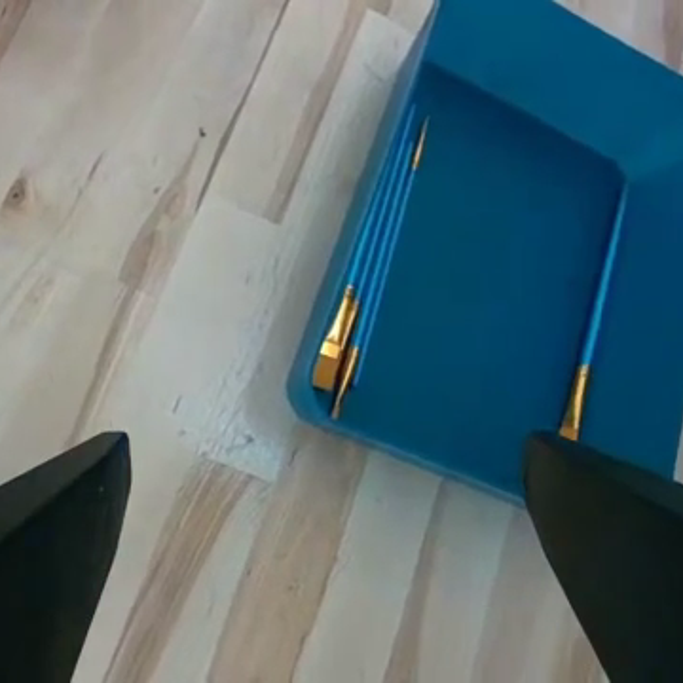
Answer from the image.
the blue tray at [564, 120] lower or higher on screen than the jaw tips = Higher.
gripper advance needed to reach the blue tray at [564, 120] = 0.31 meters.
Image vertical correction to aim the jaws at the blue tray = Up.
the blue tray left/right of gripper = Right.
